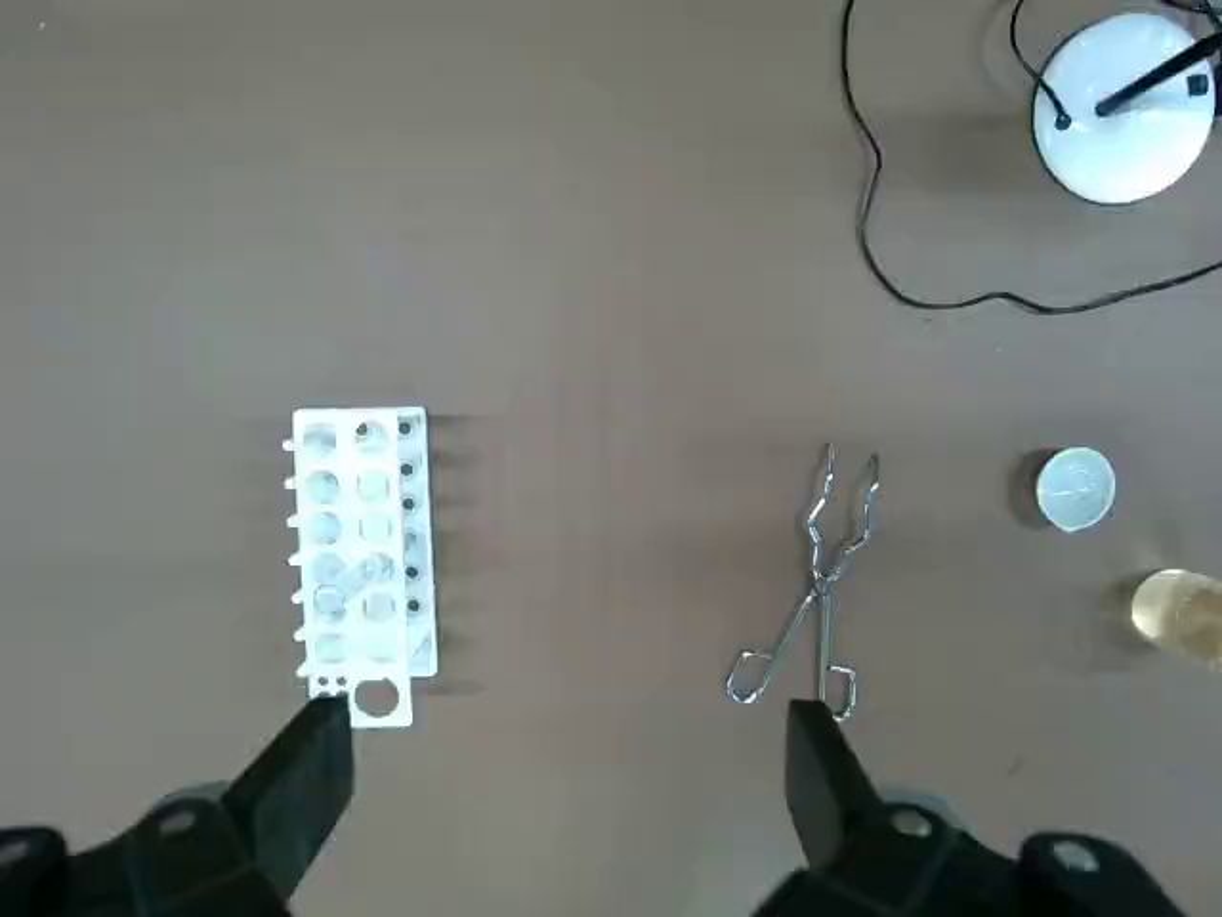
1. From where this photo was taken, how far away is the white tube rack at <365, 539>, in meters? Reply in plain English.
Somewhere near 0.504m.
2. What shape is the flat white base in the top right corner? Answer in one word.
Round
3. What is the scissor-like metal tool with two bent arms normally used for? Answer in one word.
Gripping
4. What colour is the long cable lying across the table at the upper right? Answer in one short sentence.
The cable is black.
